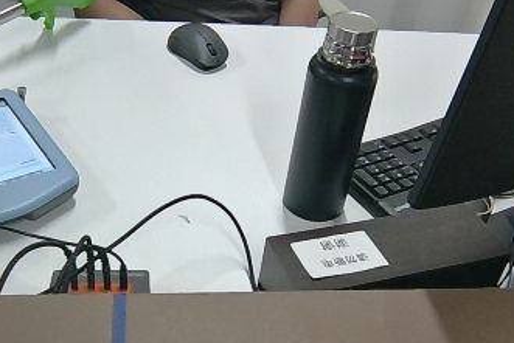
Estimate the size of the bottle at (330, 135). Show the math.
True span ≈ 21.0 cm
Endpoints: (314, 219), (354, 13)
Apparent span = √((354 − 314)² + (219 − 13)²) = 210 px
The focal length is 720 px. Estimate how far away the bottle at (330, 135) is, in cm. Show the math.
Depth = focal length × true span / apparent span = 720 × 21.0 / 210 = 72.0 cm
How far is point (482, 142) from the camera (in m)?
0.552
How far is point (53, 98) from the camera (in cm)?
89.0
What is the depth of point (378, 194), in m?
0.774
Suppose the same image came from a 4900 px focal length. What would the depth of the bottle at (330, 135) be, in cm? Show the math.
Depth = focal length × true span / apparent span = 4900 × 21.0 / 210 = 490.0 cm
